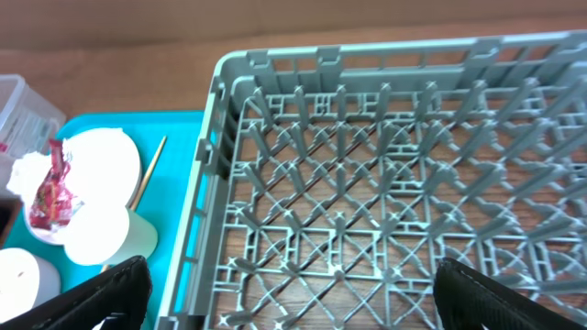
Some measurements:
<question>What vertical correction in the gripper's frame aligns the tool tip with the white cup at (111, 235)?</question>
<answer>Down 13.8 cm.</answer>
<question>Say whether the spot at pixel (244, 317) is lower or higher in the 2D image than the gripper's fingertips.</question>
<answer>Lower.</answer>
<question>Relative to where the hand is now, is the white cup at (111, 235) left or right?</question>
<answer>Left.</answer>
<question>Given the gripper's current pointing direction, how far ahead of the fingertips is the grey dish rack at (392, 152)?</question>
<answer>Around 30.1 cm.</answer>
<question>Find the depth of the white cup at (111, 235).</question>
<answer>Around 32.9 cm.</answer>
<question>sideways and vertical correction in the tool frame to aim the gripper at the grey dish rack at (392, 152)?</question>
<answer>Right 13.4 cm, then down 8.2 cm.</answer>
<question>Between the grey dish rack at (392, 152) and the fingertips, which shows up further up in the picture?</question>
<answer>The grey dish rack at (392, 152).</answer>
